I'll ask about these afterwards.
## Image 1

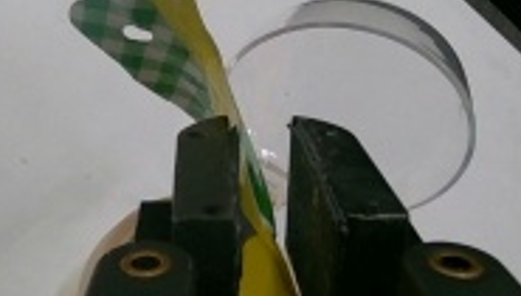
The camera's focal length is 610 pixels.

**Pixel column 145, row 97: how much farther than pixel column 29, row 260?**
about 6.1 cm

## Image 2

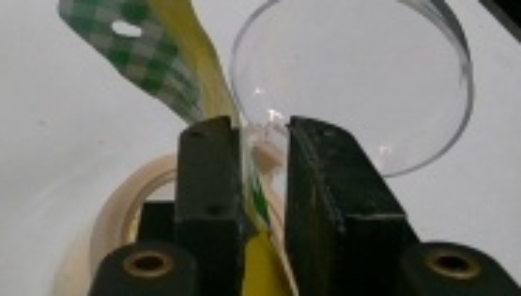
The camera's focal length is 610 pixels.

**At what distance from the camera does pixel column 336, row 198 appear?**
about 8.5 cm

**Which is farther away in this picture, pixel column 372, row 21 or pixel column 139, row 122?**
pixel column 139, row 122

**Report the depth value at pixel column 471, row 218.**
about 41.6 cm

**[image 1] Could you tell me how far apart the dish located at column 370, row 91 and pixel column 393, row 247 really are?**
about 11.4 cm

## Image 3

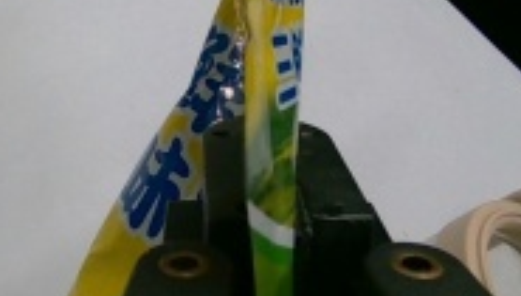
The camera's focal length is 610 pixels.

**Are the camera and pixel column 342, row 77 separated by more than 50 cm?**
no

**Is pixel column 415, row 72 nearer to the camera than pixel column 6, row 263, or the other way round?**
pixel column 6, row 263

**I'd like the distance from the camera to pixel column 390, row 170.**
about 36.6 cm

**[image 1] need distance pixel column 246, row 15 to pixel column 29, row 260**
about 20.3 cm

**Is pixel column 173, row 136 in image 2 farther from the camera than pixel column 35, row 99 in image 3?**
yes

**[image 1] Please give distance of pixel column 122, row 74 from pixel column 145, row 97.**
about 1.8 cm

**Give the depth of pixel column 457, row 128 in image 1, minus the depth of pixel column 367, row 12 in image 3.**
-27.5 cm

